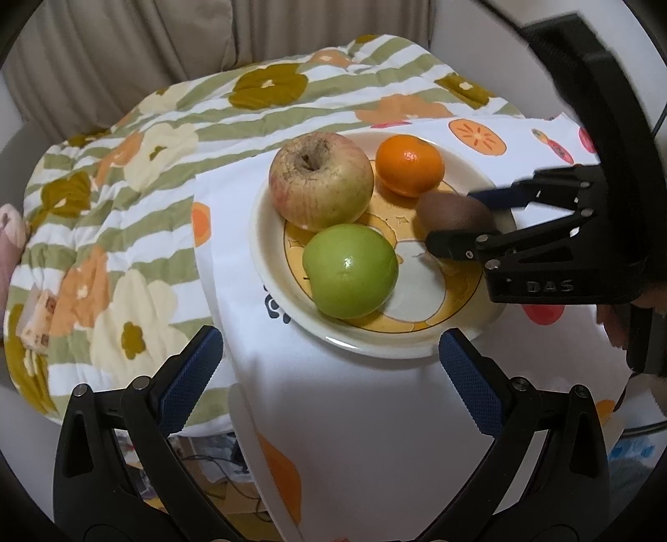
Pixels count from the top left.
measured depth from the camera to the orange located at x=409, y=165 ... 17.7 centimetres
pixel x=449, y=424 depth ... 12.7 centimetres
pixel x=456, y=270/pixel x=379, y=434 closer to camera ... pixel x=379, y=434
